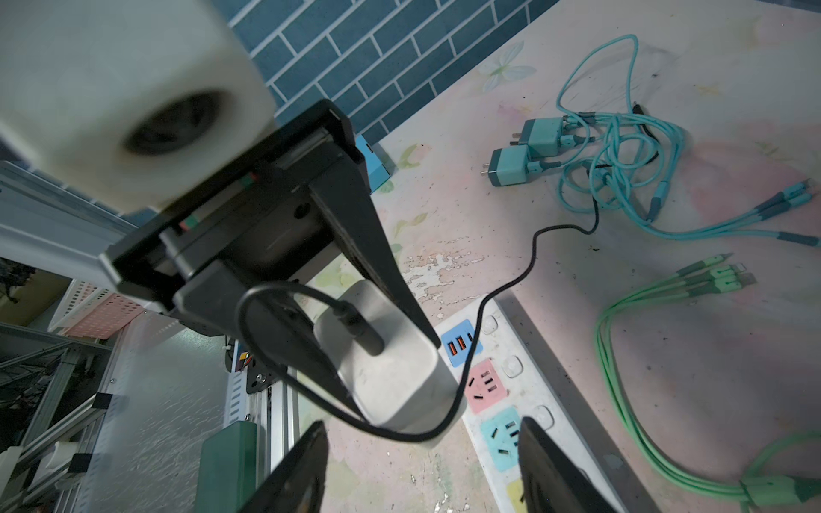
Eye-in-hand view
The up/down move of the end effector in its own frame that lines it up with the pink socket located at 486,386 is 4 inches down.
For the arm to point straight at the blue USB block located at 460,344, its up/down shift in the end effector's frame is 4 inches down.
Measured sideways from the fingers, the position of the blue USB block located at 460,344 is 2 inches right.
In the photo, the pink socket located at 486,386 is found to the right of the gripper.
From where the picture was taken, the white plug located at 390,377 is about 4 inches away.
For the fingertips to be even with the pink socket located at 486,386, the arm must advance 5 inches.
